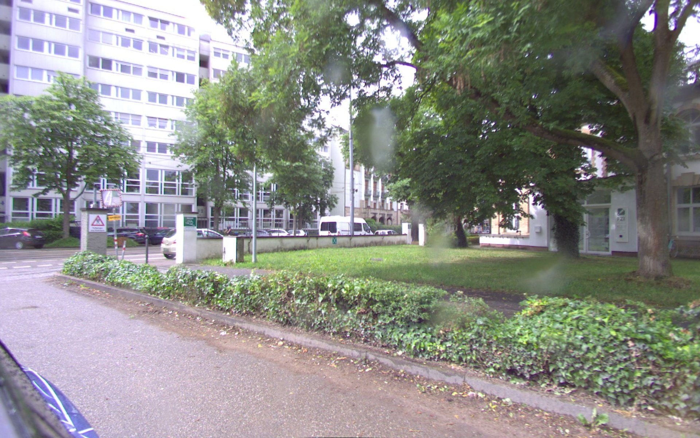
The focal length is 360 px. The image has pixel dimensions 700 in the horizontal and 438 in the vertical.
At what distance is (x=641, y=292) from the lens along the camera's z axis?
6.16m

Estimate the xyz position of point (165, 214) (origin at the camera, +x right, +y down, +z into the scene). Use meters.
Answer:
(-20.56, -0.34, 41.77)

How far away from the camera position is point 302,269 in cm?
1037

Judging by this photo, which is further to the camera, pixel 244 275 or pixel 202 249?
pixel 202 249

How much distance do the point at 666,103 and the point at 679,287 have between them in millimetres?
3423

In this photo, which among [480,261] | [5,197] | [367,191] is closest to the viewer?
[480,261]

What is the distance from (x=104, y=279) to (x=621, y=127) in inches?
628

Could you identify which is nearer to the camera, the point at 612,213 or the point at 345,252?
the point at 345,252

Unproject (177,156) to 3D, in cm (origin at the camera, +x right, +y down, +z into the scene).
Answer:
(-1622, -576, 3534)

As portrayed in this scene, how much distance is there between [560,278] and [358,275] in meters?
4.42

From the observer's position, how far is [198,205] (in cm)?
5116

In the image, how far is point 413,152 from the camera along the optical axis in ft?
45.0

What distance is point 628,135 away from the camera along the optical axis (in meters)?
13.6

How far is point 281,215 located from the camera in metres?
55.0

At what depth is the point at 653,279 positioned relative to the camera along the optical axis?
7.00 m

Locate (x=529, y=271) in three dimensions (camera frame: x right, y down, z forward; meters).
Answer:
(4.61, 1.29, 9.07)

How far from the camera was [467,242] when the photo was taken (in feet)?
74.2

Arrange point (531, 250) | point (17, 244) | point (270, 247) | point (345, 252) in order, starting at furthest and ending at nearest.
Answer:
1. point (17, 244)
2. point (531, 250)
3. point (345, 252)
4. point (270, 247)

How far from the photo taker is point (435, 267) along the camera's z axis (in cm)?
1017

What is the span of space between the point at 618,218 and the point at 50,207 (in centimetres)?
4560

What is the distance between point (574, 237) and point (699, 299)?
30.4ft

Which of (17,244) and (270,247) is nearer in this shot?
(270,247)

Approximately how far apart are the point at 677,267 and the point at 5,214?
1837 inches
